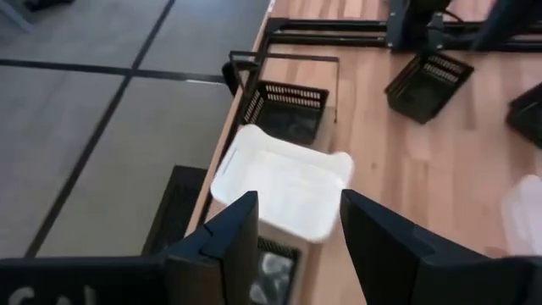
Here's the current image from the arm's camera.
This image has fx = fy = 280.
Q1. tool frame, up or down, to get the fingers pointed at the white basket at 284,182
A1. down

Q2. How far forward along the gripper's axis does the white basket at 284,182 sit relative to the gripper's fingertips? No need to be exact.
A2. roughly 34cm

